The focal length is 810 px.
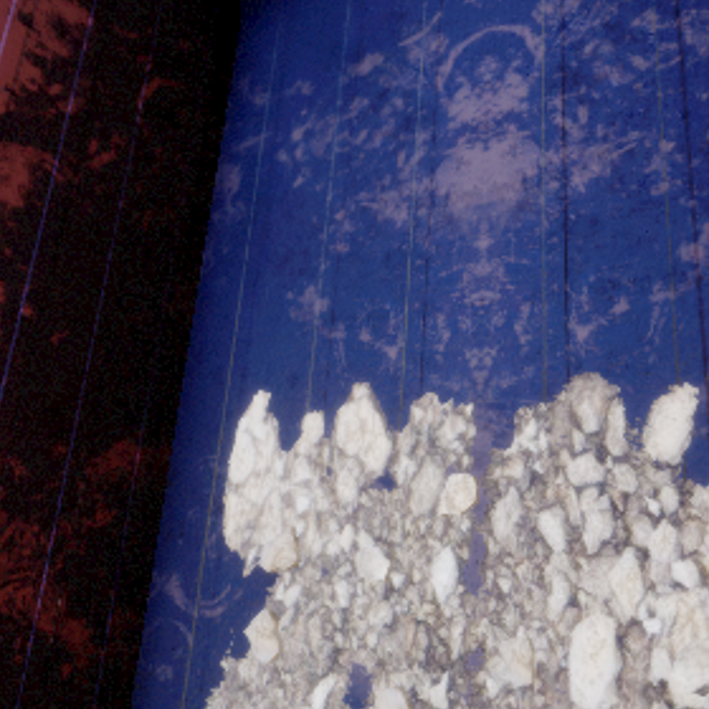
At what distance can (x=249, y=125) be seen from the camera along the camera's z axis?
3.85 m

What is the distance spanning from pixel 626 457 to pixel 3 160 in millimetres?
2423

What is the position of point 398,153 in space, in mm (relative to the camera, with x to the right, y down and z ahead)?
(190, -834, 3237)

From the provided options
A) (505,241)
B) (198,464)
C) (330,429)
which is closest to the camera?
(505,241)

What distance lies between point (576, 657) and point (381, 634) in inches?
26.2

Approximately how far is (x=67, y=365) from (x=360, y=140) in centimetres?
146

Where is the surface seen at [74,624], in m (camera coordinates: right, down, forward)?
(-0.99, 0.95, 3.24)

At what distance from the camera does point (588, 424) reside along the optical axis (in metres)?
2.48

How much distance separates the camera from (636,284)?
251 centimetres

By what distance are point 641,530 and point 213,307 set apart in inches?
82.7

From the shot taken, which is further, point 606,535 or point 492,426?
point 492,426

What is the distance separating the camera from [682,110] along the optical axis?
2.52m

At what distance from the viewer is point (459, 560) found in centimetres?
265

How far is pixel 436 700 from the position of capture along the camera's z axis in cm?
261

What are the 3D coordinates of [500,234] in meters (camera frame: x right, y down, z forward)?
(0.53, -0.44, 2.86)

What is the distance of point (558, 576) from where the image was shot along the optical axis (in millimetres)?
2448

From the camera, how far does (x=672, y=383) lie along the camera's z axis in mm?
2379

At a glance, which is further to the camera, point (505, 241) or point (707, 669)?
point (505, 241)

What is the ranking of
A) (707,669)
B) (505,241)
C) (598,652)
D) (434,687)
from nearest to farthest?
1. (707,669)
2. (598,652)
3. (434,687)
4. (505,241)

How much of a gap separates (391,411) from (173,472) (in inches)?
43.5

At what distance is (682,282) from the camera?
95.2 inches

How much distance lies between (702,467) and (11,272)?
245 centimetres

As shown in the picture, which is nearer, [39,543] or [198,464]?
[39,543]
